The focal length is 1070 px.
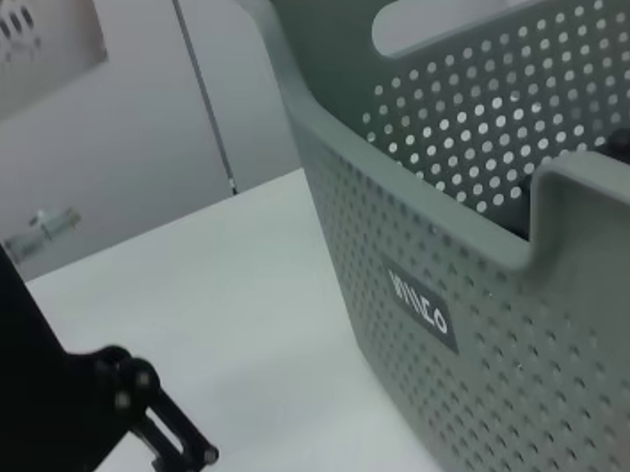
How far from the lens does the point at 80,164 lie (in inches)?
32.58

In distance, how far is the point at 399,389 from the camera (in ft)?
1.538

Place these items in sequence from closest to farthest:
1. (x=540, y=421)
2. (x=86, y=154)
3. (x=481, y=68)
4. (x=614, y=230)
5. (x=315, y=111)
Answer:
(x=614, y=230) → (x=540, y=421) → (x=315, y=111) → (x=481, y=68) → (x=86, y=154)

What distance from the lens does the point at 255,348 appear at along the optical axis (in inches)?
22.89

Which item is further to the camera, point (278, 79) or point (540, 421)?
point (278, 79)

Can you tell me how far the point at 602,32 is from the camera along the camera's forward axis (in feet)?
1.887

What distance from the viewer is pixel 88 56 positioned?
326 mm

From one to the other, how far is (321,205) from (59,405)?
0.171 metres

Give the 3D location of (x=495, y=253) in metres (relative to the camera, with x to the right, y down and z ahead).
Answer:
(0.049, 0.005, 0.293)

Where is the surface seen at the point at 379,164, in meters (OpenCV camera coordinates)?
(0.022, -0.024, 0.361)

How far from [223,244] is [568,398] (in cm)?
42.4

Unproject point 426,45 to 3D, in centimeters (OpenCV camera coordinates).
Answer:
(5.5, -9.5, 54.4)

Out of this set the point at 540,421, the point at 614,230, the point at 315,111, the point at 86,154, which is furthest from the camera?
the point at 86,154

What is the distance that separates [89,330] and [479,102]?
0.267 meters

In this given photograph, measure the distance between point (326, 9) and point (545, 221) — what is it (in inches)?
10.90

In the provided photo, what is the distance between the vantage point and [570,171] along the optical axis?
23.9cm

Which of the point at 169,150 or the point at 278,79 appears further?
the point at 169,150

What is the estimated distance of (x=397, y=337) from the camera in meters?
0.438

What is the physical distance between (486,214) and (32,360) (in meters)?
0.303

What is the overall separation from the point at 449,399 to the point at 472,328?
0.193 ft

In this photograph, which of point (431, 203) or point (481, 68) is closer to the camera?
point (431, 203)

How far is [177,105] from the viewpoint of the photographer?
829 mm

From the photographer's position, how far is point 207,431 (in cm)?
52.5
